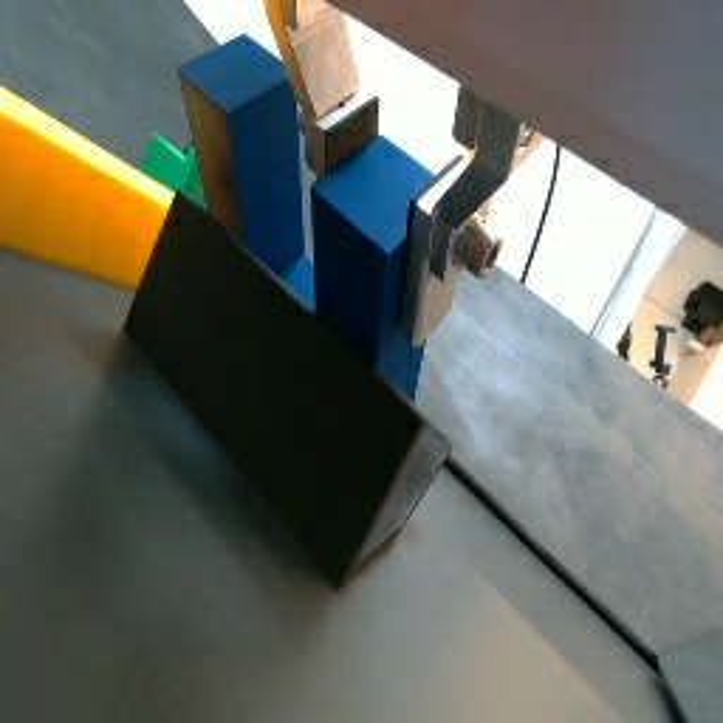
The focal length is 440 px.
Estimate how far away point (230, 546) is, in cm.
12.1
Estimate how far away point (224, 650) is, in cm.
9.3
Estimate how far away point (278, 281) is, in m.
0.153
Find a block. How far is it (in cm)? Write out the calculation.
Pixel: (343, 461)
Endpoints: (217, 440), (324, 327)
Size in pixels = √((324 − 217)² + (440 − 327)²) = 156 px
True size ≈ 5.1 cm
Depth = focal length × true size ÷ size in pixels = 440 × 5.1 ÷ 156 = 14.4 cm
